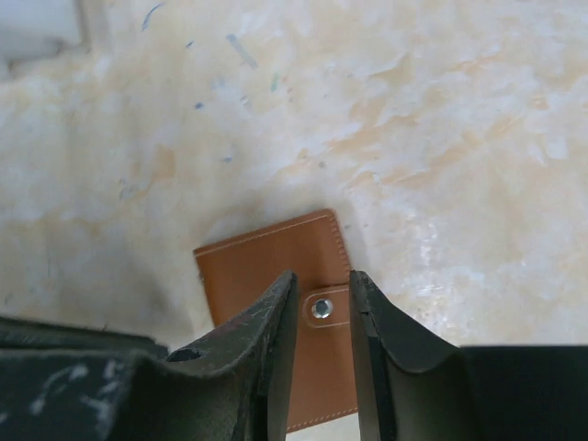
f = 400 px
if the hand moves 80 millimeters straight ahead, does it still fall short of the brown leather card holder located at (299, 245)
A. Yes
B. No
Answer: B.
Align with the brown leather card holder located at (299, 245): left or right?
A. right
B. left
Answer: B.
